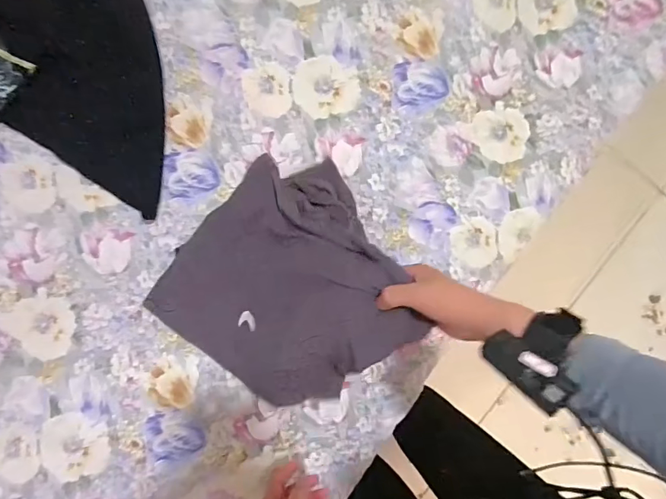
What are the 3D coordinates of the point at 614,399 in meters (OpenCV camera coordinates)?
(0.210, 0.112, 0.355)

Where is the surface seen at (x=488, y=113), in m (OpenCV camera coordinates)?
(0.239, -0.210, 0.716)

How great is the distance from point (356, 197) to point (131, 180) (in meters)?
0.328

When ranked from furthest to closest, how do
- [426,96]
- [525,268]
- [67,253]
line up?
[525,268]
[426,96]
[67,253]

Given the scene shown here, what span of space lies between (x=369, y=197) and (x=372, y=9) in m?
0.280

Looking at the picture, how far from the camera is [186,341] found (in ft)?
2.096

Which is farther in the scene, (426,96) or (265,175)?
(426,96)

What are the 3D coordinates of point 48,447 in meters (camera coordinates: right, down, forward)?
(-0.393, 0.274, 0.596)

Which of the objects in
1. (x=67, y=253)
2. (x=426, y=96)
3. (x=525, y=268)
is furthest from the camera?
(x=525, y=268)

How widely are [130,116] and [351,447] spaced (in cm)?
58.4

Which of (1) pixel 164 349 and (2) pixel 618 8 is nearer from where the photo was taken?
(1) pixel 164 349

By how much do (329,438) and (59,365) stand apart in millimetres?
397

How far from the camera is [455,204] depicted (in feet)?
2.308

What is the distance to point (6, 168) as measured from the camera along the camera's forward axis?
59.8 cm

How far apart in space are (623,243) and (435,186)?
2.987 ft

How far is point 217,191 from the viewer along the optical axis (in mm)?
650

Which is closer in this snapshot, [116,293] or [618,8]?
[116,293]

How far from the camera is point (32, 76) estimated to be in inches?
23.37

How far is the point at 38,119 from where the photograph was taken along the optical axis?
0.602 meters

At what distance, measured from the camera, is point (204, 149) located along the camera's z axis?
645 mm

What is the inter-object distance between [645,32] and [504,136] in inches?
11.01

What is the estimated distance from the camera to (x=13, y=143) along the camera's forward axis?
0.596 m

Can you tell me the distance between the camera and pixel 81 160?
0.618 m
